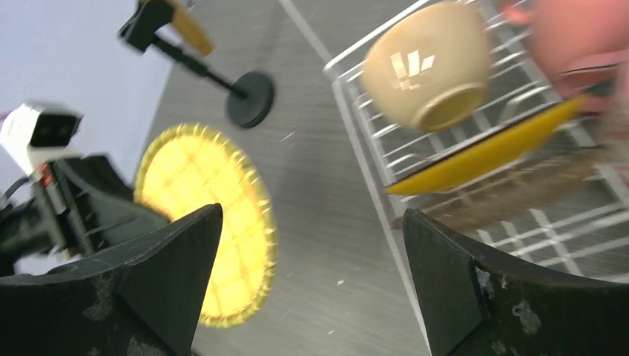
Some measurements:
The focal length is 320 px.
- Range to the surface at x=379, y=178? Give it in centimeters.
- 41.8 cm
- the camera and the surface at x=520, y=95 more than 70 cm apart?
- no
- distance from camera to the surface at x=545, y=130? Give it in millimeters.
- 188 mm
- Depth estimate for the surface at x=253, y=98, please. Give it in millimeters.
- 563 mm
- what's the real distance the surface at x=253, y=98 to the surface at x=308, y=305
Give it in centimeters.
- 35.4 cm
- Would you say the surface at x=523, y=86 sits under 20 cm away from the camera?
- no
